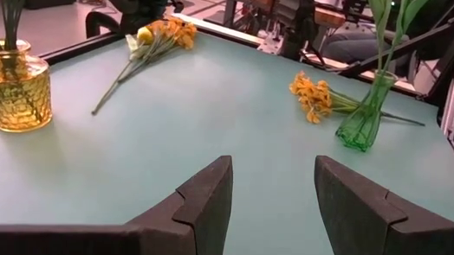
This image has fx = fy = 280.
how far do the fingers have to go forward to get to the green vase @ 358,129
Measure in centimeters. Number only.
34.0
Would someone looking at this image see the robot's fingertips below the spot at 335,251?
no
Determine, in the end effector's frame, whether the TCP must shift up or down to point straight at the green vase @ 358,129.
down
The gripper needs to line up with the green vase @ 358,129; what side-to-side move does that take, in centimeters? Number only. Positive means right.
16.7
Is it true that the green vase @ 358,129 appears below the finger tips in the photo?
no
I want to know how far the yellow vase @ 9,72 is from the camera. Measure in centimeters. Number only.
31.3
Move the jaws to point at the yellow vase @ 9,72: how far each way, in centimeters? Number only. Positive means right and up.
-28.4, 0.1
